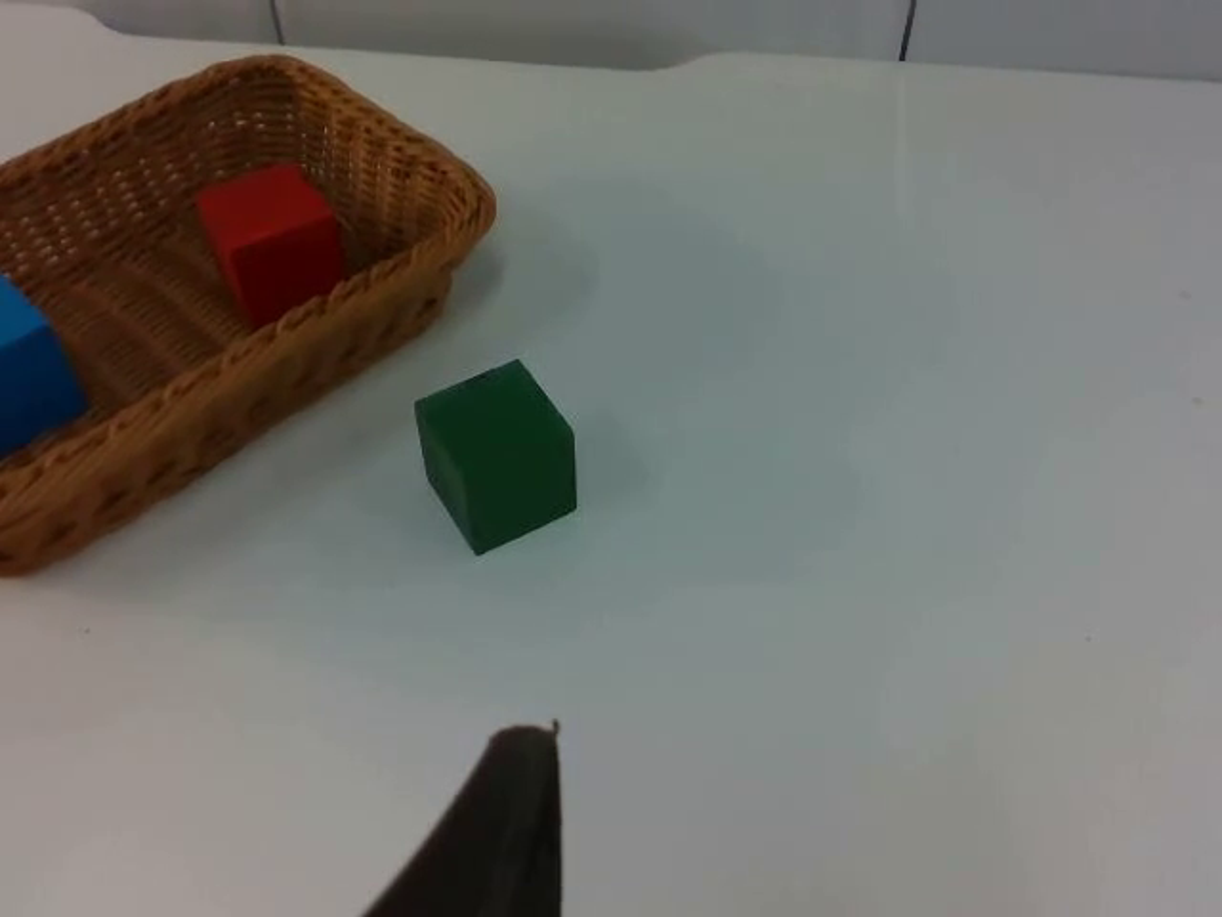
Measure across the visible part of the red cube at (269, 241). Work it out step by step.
Real size ≈ 5.5 cm
Endpoints: (218, 264), (334, 214)
Apparent size = √((334 - 218)² + (264 - 214)²) = 126 px
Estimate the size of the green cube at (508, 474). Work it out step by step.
Real size ≈ 6.6 cm
Endpoints: (468, 380), (532, 529)
Apparent size = √((532 - 468)² + (529 - 380)²) = 162 px
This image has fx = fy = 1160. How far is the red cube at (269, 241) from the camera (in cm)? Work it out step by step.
Distance from the camera = focal length · real size / apparent size = 1160 · 5.5 / 126 = 50.6 cm
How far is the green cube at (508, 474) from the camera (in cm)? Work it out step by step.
Distance from the camera = focal length · real size / apparent size = 1160 · 6.6 / 162 = 47.3 cm
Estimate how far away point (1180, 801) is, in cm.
40.7
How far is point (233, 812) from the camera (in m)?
0.407
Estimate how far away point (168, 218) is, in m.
0.588
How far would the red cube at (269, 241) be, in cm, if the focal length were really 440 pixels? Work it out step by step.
Distance from the camera = focal length · real size / apparent size = 440 · 5.5 / 126 = 19.2 cm
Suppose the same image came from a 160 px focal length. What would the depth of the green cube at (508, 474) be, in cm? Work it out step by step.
Distance from the camera = focal length · real size / apparent size = 160 · 6.6 / 162 = 6.5 cm
